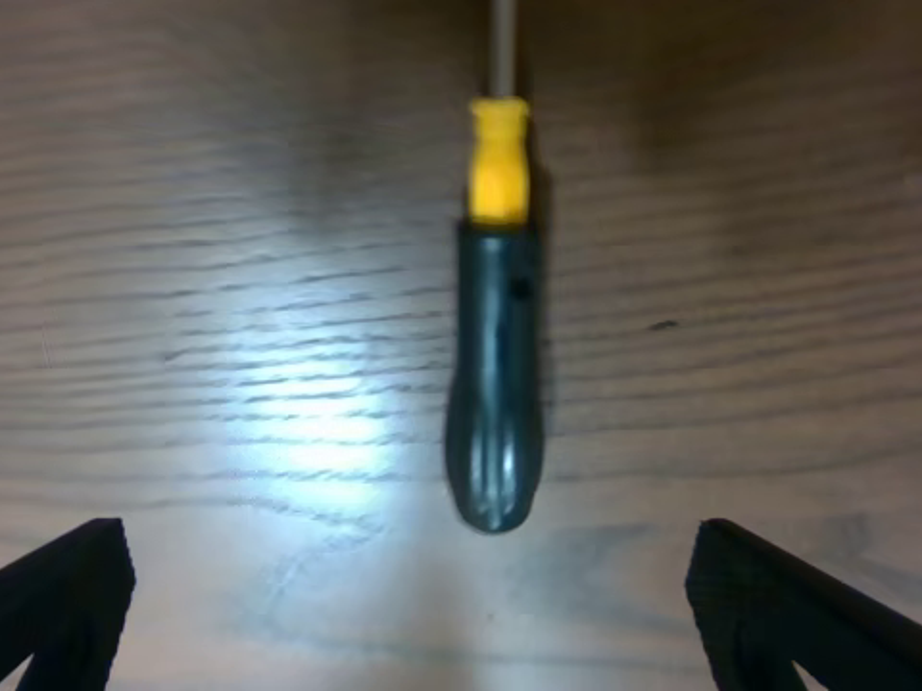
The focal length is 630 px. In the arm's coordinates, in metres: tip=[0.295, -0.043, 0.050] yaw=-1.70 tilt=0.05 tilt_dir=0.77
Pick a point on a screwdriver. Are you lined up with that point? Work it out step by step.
Screwdriver: pixel (494, 415)
Going straight down, the gripper lands at: (416, 380)
Error right in the image ≈ 0.017 m
Error up in the image ≈ -0.001 m
Image right, in the arm's axes = (cos(yaw), sin(yaw)) = (cos(-1.70), sin(-1.70)) = (-0.129, -0.992)
Image up, in the arm's axes = (-sin(yaw), cos(yaw)) = (0.992, -0.129)
Move = error right × image right + error up × image up = 0.017 × (-0.129, -0.992) + (-0.001) × (0.992, -0.129) = (-0.003, -0.017) m
Goal = tip + move = (0.295, -0.043) + (-0.003, -0.017) = (0.292, -0.060) m
Length of the move = √((-0.003)² + (-0.017)²) = 0.017 m
Lined up (within 0.02 m)? 0.017 < 0.02, so yes
